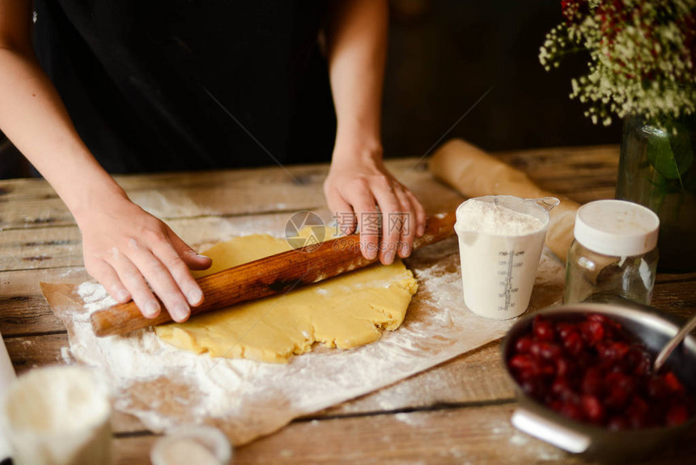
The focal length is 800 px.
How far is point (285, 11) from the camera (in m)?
1.034
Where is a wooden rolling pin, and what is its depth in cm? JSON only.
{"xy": [266, 277], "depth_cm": 85.3}
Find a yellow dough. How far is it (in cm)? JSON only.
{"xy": [295, 309], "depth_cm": 85.3}
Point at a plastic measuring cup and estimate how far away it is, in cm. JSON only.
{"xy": [501, 255], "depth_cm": 79.3}
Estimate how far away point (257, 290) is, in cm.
85.3
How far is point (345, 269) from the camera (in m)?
0.898
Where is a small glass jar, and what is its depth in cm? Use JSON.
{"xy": [612, 253], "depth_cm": 74.1}
